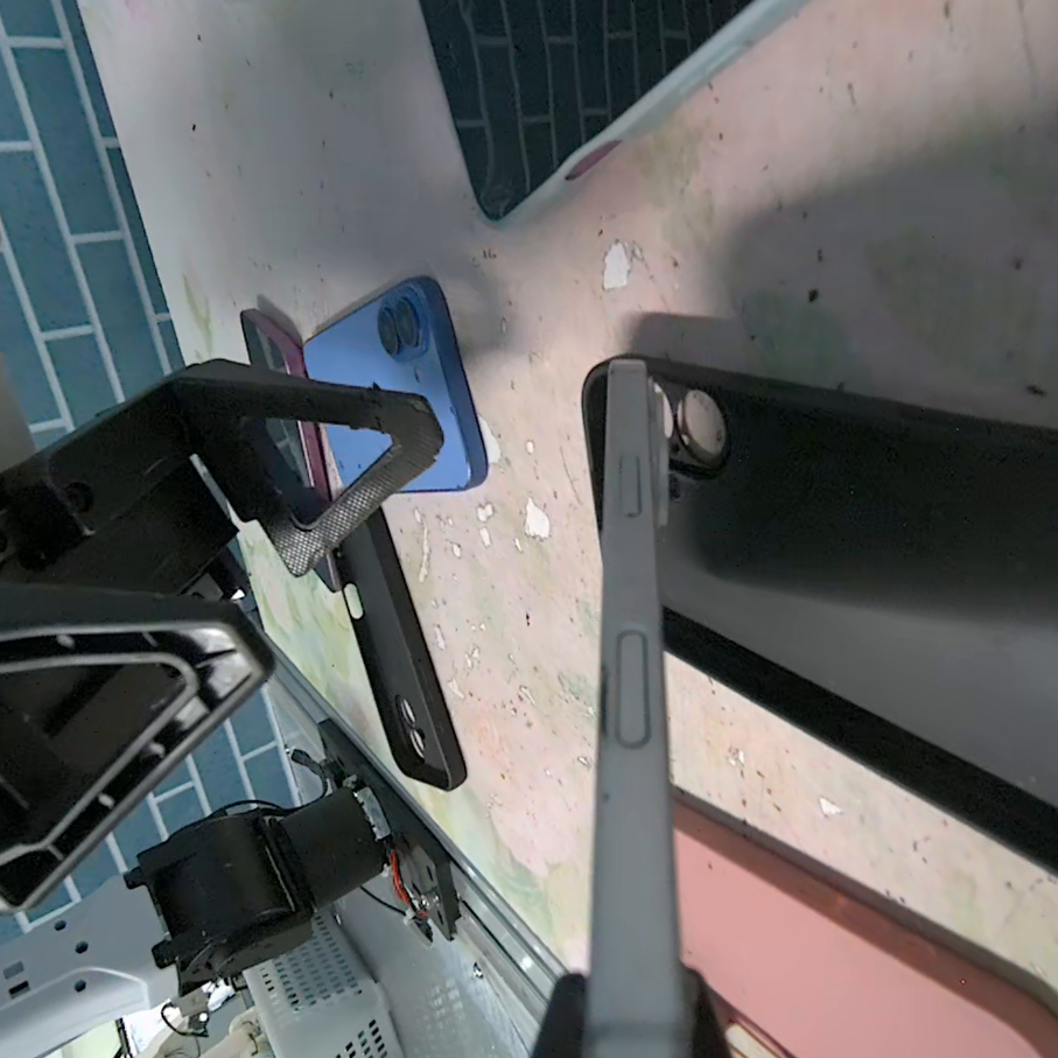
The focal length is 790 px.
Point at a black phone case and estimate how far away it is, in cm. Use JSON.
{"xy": [1024, 609], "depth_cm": 14.1}
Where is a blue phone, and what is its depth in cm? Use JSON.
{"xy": [386, 347], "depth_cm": 29.3}
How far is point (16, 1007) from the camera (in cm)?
39.8
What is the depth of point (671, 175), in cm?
17.4
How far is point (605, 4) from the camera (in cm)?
16.0
